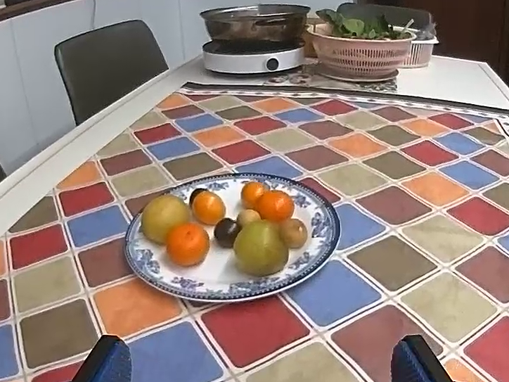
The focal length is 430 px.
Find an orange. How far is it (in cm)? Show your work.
Location: (185, 243)
Edge pixels: (188, 222), (188, 266)
Size in pixels = 266 - 222 = 44 px
Actual size: about 4.0 cm
Distance from the camera = focal length * actual size / size in pixels = 430 * 4.0 / 44 = 39.1 cm
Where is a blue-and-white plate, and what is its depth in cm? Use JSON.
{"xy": [217, 278], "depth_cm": 38.8}
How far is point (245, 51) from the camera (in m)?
0.933
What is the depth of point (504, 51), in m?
2.077
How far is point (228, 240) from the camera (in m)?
0.420
